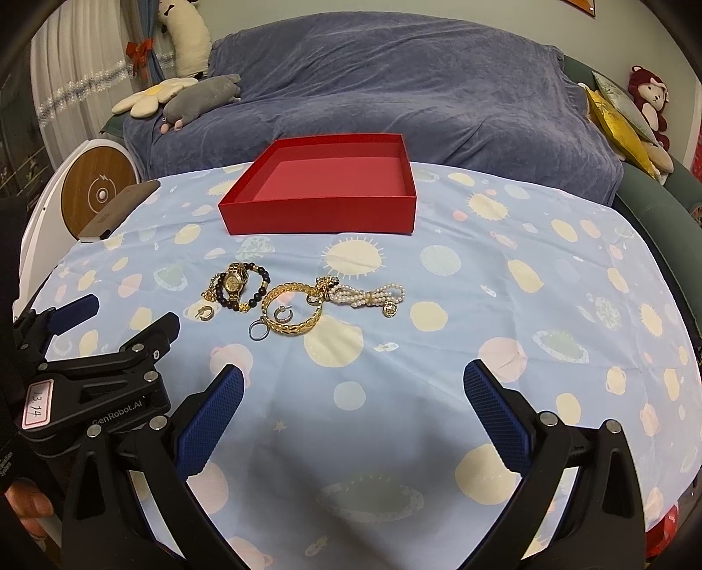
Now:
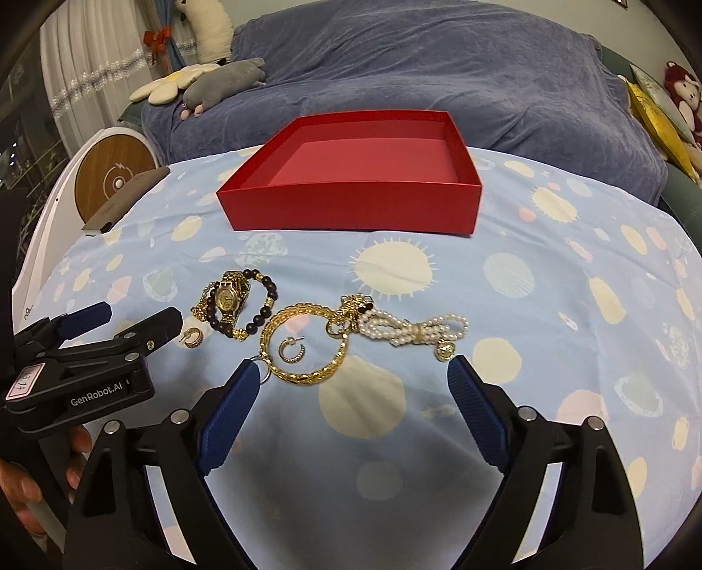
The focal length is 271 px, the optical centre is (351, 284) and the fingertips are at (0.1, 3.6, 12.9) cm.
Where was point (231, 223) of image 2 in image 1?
[228, 229]
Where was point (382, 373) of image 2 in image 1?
[346, 324]
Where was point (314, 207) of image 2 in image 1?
[294, 216]
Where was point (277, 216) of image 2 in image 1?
[265, 224]
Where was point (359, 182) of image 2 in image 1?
[327, 198]
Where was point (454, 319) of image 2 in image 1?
[394, 287]
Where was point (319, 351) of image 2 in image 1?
[302, 314]
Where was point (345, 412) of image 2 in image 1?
[322, 350]
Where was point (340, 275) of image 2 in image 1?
[315, 264]
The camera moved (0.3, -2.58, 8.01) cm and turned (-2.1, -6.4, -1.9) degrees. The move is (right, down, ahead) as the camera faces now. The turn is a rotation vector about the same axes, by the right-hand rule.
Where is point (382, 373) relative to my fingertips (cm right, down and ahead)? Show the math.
In image 1: (346, 324)
Lens distortion: small
With the camera's turn undone = (346, 324) rotated by (2.1, 6.4, 1.9) degrees = (375, 314)
Parallax in y = 314 − 373 = -59 px
Pixels from centre = 314 − 284 = 30 px
Depth = (focal length × move down − pixels from centre × move ahead) / parallax = (271 × (-2.58) − 30 × 8.01) / (-59) = (-699.18 − 240.3) / (-59) = -939.48 / (-59) = 15.9 cm
Right of the camera ≈ 1.9 cm
Down from the camera ≈ 5.4 cm
From the fingertips = (right, down, depth) − fingertips = (1.9, 5.4, 15.9) − (0.1, 3.6, 12.9) = (1.8, 1.8, 3.0) cm
Would the fingertips close on that exact spot? no
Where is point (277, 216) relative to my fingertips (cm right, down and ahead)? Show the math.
In image 1: (265, 224)
Lens distortion: too large to triangulate
Depth by eye ≈ 23.9 cm
Right of the camera ≈ -6.8 cm
Down from the camera ≈ -6.4 cm
From the fingertips = (right, down, depth) − fingertips = (-6.8, -6.4, 23.9) − (0.1, 3.6, 12.9) = (-6.9, -10.0, 11.0) cm
Would the fingertips close on that exact spot? no
